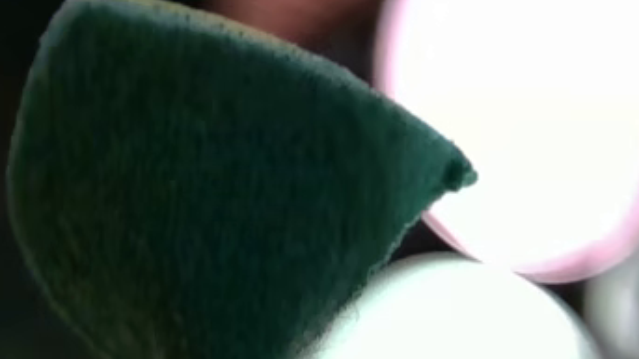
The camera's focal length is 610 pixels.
**Question:** please estimate depth for the folded green sponge at 213,218
(a) 74.9 centimeters (b) 8.6 centimeters (c) 17.6 centimeters (d) 36.3 centimeters
**Answer:** b

**Question:** Which one is less deep in the scene, pixel 32,183 or pixel 8,30?
(a) pixel 32,183 (b) pixel 8,30
**Answer:** a

**Question:** What distance is pixel 40,246 from the camera at?
(a) 4.9 centimeters (b) 8.9 centimeters
**Answer:** b

**Question:** farther from camera: pixel 531,77 or pixel 107,49?
(a) pixel 107,49 (b) pixel 531,77
**Answer:** b

**Question:** Estimate how far pixel 107,49 lies from the folded green sponge at 213,218 in the physical scene.
(a) 1.5 centimeters (b) 6.6 centimeters (c) 0.7 centimeters (d) 3.1 centimeters
**Answer:** d

**Question:** Find the distance between pixel 90,237 and the camera.
(a) 8.7 centimeters (b) 25.7 centimeters (c) 14.9 centimeters (d) 5.0 centimeters
**Answer:** a

